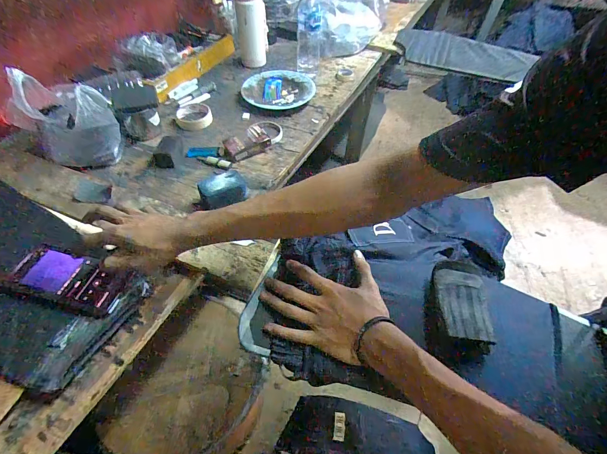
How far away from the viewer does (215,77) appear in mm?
907

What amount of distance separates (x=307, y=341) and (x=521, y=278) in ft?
5.30

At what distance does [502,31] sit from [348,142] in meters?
1.33

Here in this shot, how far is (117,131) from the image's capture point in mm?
639

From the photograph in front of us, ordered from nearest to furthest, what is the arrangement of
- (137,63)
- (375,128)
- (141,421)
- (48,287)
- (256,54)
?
1. (48,287)
2. (141,421)
3. (137,63)
4. (256,54)
5. (375,128)

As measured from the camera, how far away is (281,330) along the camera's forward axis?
0.41 metres

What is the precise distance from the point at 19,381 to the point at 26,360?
0.90 inches

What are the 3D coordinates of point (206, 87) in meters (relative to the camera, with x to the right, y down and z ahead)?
(-0.269, -0.389, 0.877)

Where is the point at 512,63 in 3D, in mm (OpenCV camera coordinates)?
(632, -496, 951)

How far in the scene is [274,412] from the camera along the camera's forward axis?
782 mm

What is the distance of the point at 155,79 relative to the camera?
31.98 inches

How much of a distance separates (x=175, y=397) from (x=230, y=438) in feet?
0.52

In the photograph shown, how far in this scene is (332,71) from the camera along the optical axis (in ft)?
3.21

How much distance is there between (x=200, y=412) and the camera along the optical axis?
0.74 meters

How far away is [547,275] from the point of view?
62.72 inches

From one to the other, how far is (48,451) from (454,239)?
60.3 cm

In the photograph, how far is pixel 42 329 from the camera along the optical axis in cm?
40.7

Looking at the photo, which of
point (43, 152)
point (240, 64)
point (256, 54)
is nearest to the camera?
point (43, 152)

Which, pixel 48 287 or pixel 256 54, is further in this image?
pixel 256 54

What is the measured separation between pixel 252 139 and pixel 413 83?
2.35m

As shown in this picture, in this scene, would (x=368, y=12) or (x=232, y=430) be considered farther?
(x=368, y=12)

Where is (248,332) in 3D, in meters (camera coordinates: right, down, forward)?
(-0.075, 0.143, 0.425)

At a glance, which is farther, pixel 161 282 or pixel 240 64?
pixel 240 64
